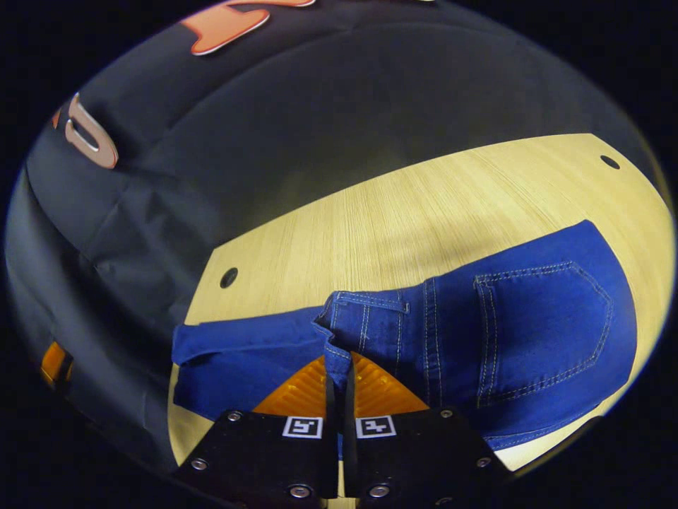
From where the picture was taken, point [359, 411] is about 0.074 metres away.
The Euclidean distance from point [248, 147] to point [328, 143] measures 0.103 metres.
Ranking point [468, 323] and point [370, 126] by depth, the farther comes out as point [370, 126].
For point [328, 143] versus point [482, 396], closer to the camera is point [482, 396].
